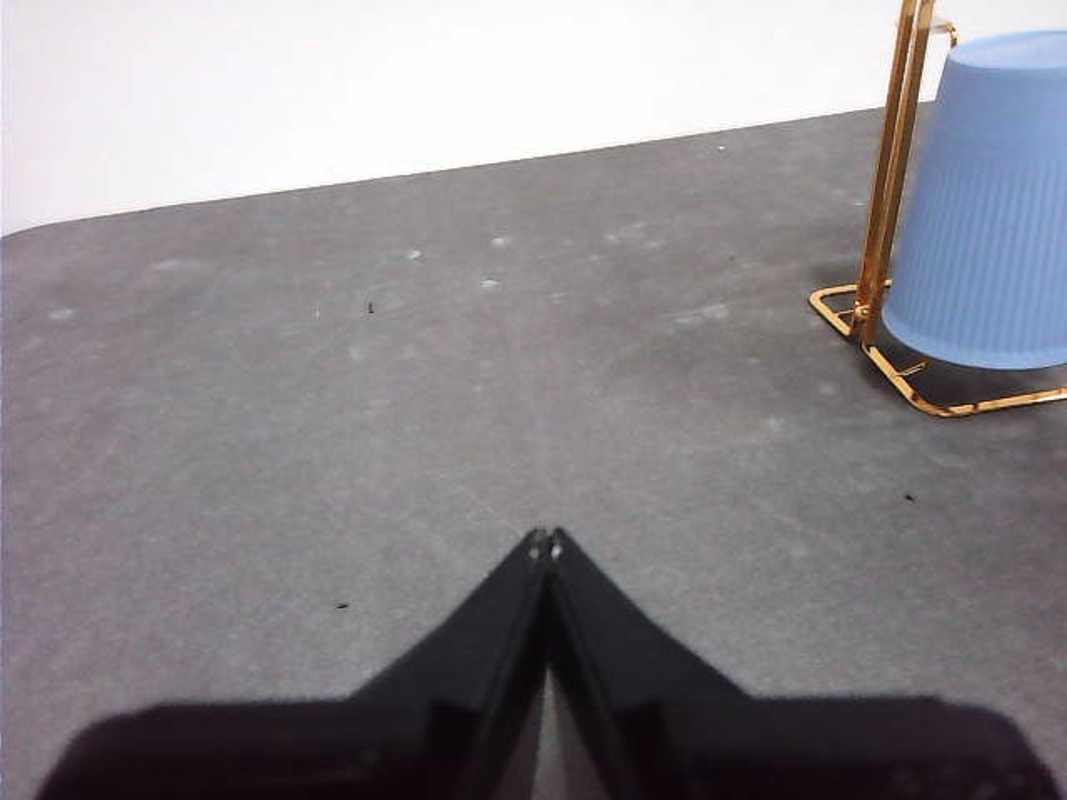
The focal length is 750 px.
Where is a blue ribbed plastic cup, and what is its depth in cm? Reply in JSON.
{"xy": [976, 299], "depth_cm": 28.4}
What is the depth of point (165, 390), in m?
0.407
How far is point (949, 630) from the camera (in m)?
0.242
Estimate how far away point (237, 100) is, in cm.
64.4
